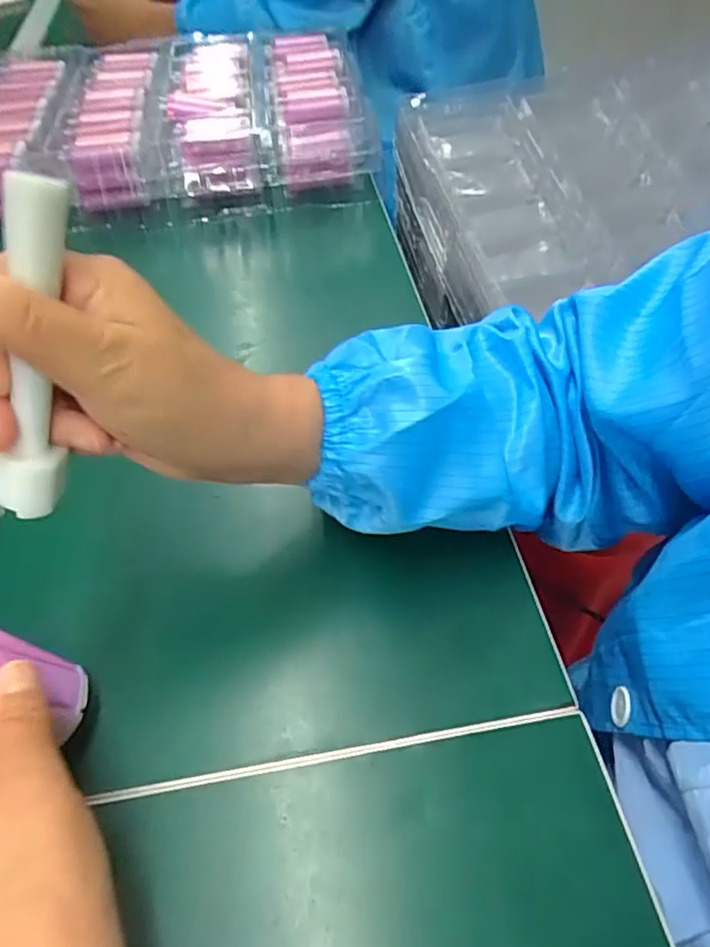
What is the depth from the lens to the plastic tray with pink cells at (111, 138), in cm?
65.4
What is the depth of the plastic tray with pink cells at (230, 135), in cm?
65.4
